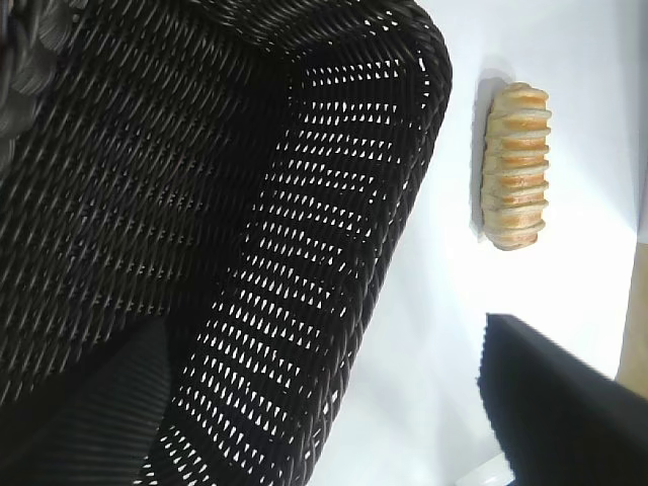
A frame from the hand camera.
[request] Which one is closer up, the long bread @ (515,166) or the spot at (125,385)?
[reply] Of the long bread @ (515,166) and the spot at (125,385), the camera is closer to the spot at (125,385).
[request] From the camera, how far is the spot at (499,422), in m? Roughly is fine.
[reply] The spot at (499,422) appears at a camera distance of 0.11 m.
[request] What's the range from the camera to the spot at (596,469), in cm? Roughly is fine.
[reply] The distance between the lens and the spot at (596,469) is 8 cm.
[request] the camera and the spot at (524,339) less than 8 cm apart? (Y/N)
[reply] N
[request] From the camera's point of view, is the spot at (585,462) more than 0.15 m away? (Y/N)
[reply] N
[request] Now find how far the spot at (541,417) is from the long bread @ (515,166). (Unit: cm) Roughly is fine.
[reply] The distance separating the long bread @ (515,166) and the spot at (541,417) is roughly 32 cm.
